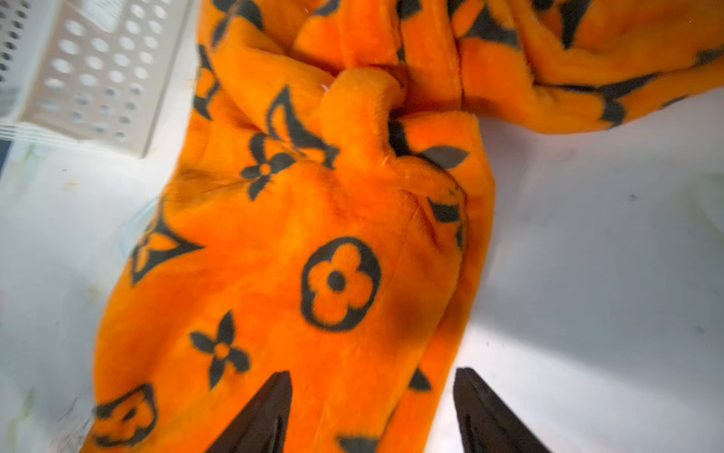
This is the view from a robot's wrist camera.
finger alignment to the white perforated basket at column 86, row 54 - 22.4 cm left, 11.7 cm up
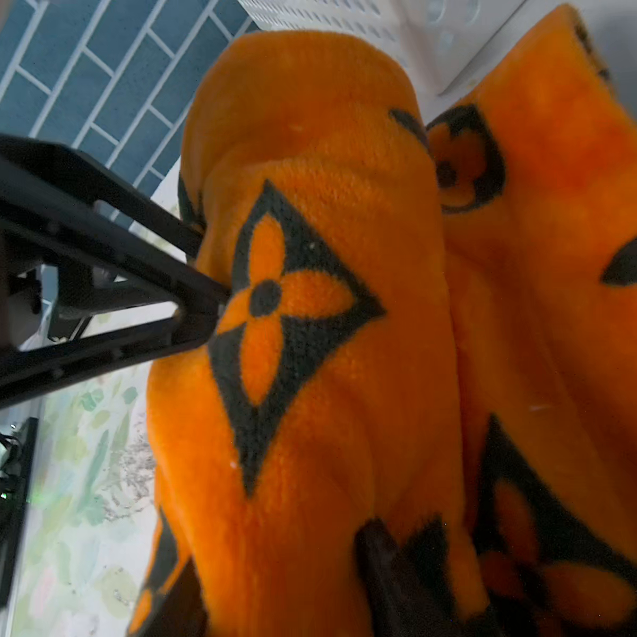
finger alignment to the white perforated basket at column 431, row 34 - 6.7 cm right, 12.8 cm up
